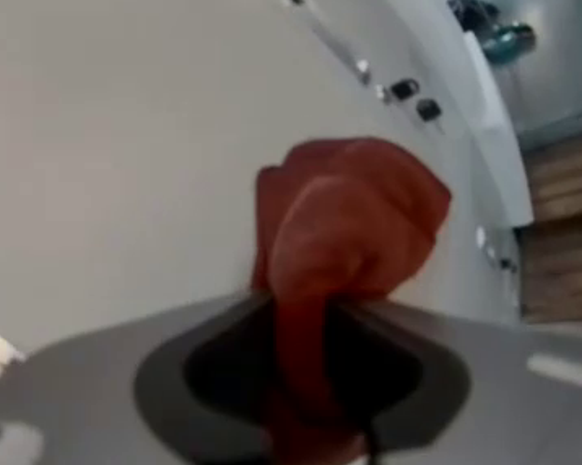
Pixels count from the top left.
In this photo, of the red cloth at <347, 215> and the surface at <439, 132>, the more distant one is the surface at <439, 132>.
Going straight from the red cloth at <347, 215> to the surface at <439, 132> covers 29.7 cm.
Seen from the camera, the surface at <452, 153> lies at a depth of 32.1 cm.
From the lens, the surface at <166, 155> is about 9.3 cm away.
